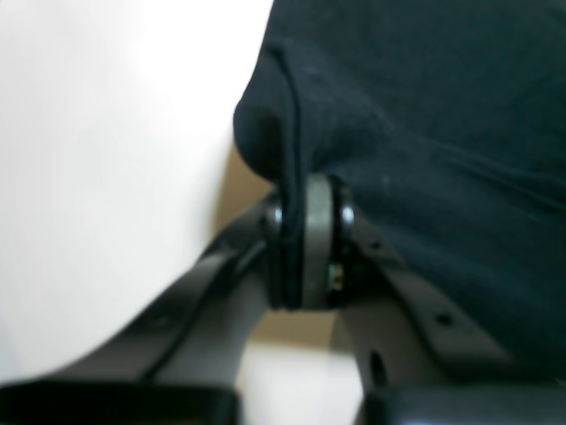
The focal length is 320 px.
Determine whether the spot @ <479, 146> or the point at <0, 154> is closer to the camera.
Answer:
the spot @ <479, 146>
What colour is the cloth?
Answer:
Dark navy or black
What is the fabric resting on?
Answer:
The fabric is resting on a white surface.
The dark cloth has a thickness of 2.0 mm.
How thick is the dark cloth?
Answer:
2.0 mm
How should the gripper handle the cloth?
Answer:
Pinch it firmly by an edge and move it slowly so it doesn't bunch up.
